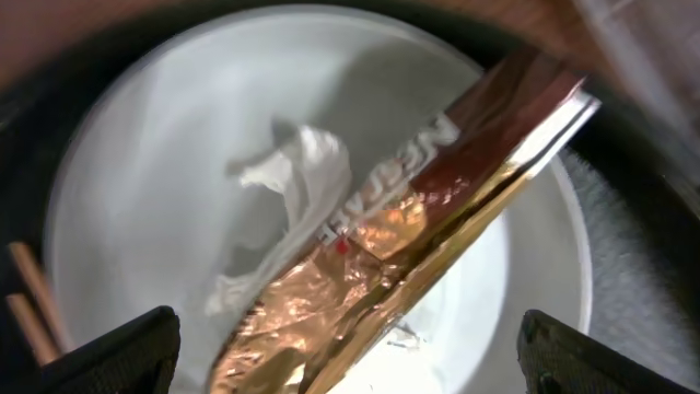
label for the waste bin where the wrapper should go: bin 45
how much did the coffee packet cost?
can't tell from the photo
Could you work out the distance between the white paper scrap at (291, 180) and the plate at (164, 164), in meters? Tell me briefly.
They're about 0.050 meters apart.
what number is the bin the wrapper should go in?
bin 45
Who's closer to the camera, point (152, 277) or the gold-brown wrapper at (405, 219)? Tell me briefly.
The gold-brown wrapper at (405, 219) is in front.
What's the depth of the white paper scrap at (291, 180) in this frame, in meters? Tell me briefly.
Its depth is about 0.136 meters.
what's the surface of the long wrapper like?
it's shiny and crinkled, with pale lettering along it.
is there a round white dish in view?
yes, there is
